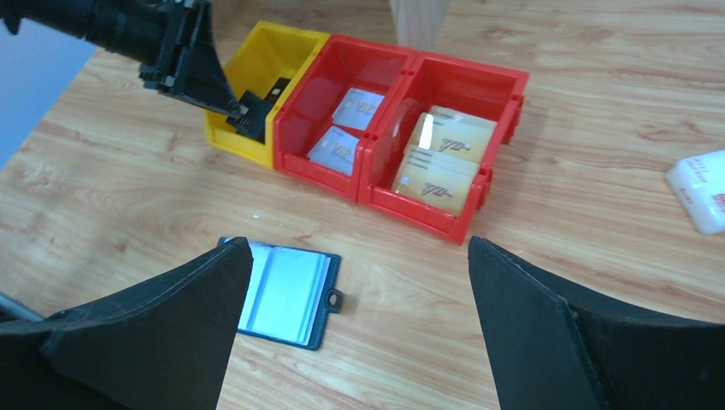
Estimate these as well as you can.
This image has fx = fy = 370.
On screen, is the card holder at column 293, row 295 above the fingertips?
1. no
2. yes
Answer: 1. no
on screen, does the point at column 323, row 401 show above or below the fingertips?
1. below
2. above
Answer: 1. below
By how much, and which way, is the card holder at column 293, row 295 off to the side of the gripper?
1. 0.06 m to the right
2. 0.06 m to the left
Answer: 2. 0.06 m to the left
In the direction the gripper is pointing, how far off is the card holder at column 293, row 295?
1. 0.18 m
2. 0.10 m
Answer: 2. 0.10 m
